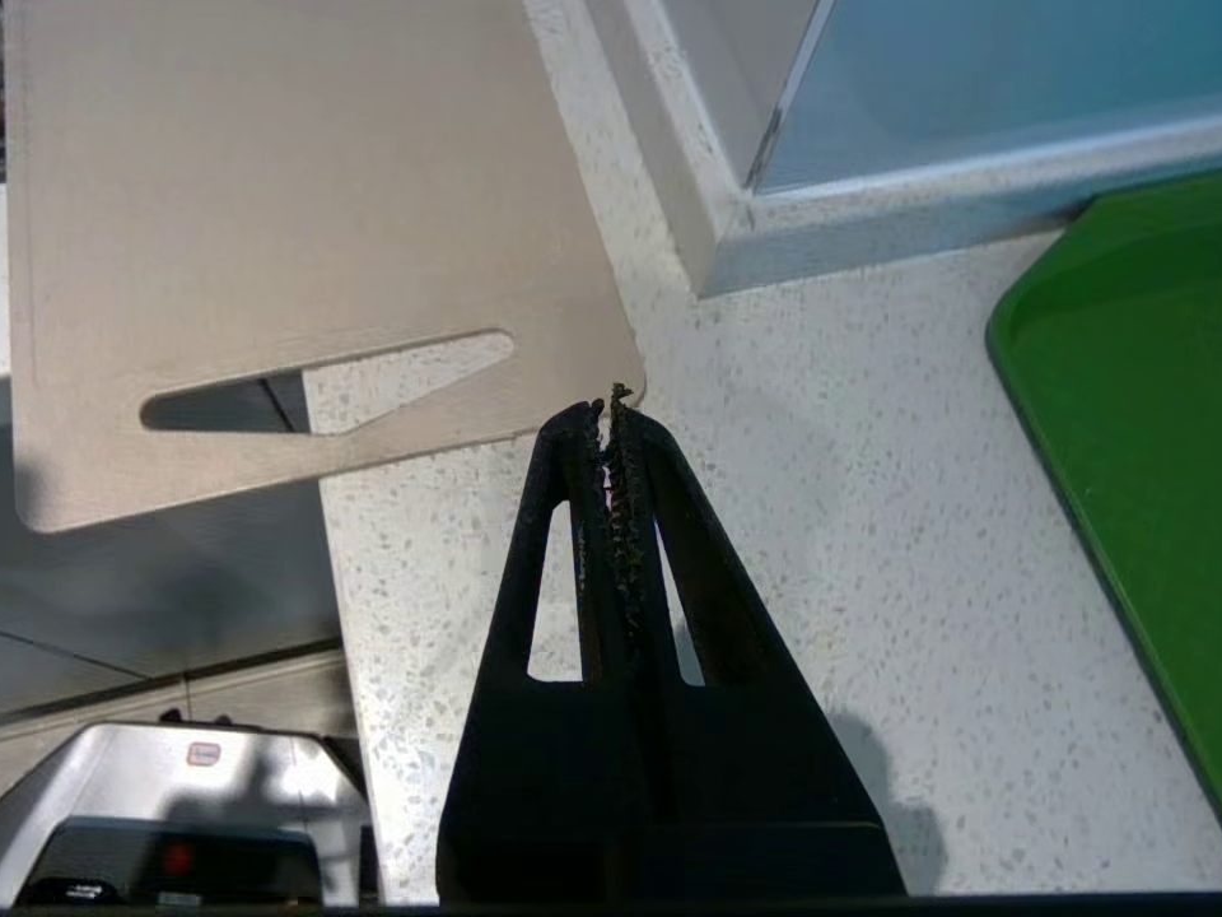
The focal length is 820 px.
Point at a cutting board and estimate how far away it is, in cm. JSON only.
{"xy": [298, 205], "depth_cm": 36.6}
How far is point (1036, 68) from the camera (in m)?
0.29
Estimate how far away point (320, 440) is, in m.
0.33
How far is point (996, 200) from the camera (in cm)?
34.0
